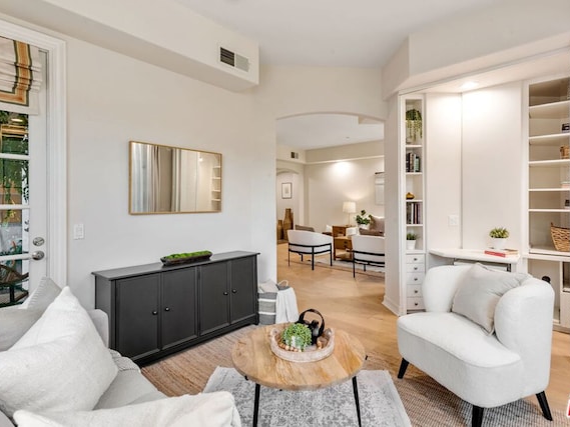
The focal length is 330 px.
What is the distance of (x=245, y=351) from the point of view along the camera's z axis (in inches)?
74.8

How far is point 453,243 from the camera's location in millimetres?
3772

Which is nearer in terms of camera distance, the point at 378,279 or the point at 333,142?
the point at 378,279

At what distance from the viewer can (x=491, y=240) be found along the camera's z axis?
3.52m

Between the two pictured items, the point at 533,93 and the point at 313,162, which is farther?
the point at 313,162

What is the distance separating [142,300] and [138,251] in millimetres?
515

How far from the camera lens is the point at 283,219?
11.4m

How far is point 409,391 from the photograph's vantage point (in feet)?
7.39

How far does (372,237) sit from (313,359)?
417cm

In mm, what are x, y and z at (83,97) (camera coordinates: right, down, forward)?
(-1568, -907, 2627)

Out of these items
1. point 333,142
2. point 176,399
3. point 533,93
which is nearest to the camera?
point 176,399

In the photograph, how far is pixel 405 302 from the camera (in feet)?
12.3

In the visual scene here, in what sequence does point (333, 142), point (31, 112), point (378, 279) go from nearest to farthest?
point (31, 112) → point (378, 279) → point (333, 142)

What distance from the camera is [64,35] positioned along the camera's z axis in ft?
8.28

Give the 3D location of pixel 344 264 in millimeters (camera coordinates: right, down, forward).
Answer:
(1268, 1090, 7036)

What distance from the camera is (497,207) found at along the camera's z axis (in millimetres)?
3504

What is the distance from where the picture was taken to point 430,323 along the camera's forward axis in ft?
7.21

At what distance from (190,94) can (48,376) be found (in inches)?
111

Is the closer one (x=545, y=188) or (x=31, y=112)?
(x=31, y=112)

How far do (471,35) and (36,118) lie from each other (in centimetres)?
362

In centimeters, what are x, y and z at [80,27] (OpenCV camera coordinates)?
(-146, -134, 242)

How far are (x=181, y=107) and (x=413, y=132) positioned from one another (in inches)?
104

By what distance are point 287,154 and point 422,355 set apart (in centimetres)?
781
